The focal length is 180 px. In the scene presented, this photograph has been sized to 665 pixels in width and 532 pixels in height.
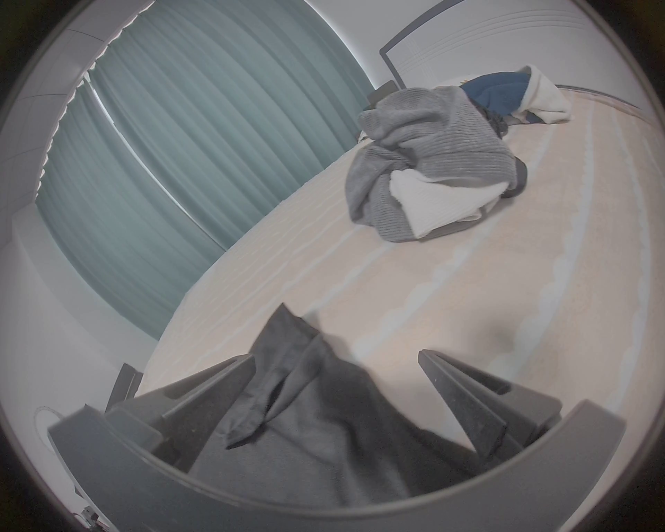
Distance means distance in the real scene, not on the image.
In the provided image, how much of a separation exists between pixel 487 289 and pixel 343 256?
0.163m

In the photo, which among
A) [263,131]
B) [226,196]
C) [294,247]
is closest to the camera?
[294,247]

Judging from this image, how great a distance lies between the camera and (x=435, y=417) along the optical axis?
72 millimetres

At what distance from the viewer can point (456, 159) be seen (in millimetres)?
114

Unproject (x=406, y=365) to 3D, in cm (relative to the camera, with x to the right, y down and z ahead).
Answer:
(4.9, 6.5, 10.3)

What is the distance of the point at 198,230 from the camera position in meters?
1.218

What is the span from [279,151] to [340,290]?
1.290m

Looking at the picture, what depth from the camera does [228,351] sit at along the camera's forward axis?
0.243 m

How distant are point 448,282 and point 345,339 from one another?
0.094 metres

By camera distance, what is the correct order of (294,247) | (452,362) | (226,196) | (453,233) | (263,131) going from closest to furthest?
1. (452,362)
2. (453,233)
3. (294,247)
4. (263,131)
5. (226,196)

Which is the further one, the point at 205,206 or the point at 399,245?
the point at 205,206

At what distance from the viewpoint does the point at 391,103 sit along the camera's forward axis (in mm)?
170

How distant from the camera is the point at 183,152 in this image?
916 millimetres

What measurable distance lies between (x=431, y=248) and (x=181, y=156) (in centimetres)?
160.3

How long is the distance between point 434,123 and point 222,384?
0.259 metres

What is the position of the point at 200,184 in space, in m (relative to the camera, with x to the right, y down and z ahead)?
(-0.960, -0.598, 1.066)

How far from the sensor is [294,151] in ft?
3.703

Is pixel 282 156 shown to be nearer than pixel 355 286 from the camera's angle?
No

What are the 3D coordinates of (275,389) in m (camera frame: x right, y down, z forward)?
(-0.043, 0.096, 0.120)

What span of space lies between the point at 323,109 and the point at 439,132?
139.7cm

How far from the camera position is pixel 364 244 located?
223 mm

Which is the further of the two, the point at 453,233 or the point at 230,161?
the point at 230,161

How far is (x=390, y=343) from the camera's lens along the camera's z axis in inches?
4.72
